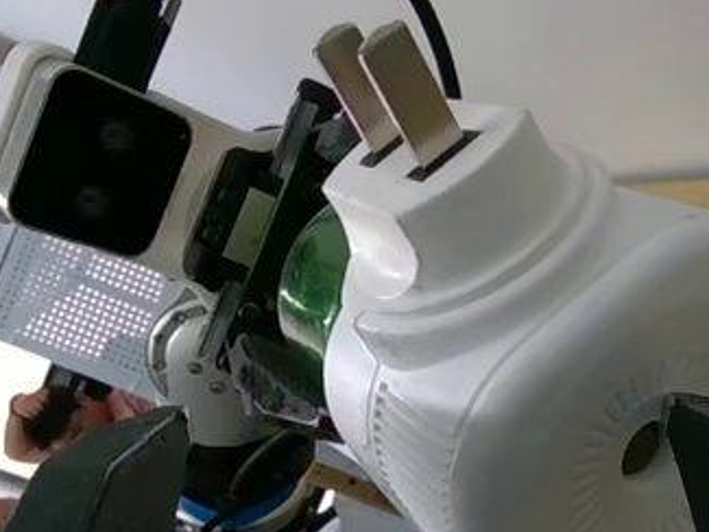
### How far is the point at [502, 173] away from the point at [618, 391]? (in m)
Approx. 0.03 metres.

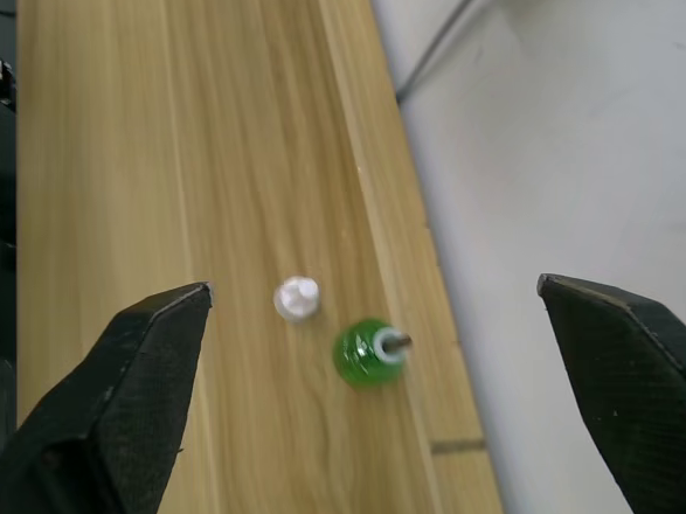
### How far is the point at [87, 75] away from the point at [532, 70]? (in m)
Approx. 0.31 metres.

